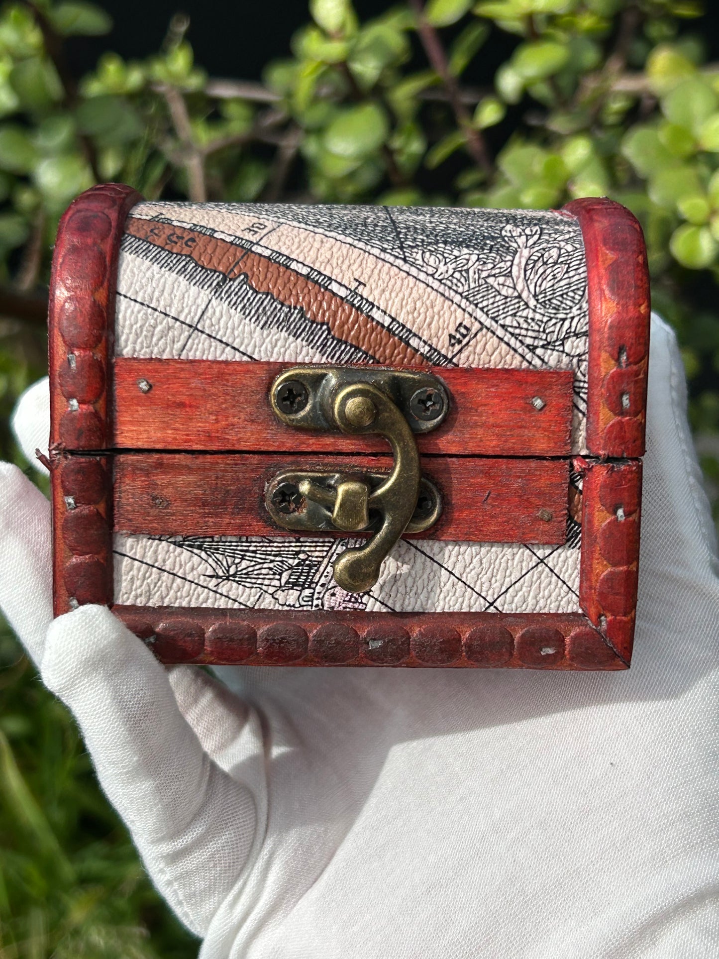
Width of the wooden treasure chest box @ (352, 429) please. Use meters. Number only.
0.093
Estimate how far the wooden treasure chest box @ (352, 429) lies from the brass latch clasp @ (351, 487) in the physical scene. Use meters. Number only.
0.009
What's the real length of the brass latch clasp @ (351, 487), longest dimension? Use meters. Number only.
0.035
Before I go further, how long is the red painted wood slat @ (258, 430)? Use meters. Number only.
0.071
